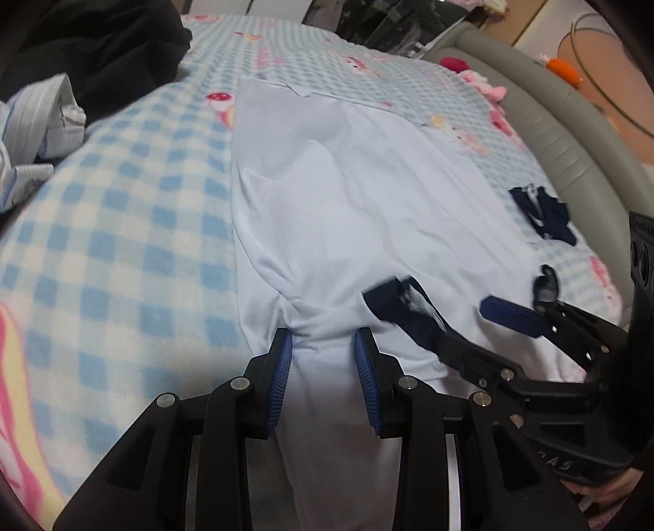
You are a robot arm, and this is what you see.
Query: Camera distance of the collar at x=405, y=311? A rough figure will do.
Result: around 12 cm
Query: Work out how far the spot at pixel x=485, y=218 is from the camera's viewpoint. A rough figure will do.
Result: around 27 cm
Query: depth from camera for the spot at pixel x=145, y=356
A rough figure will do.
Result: around 8 cm
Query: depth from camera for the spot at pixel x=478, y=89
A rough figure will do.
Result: around 57 cm
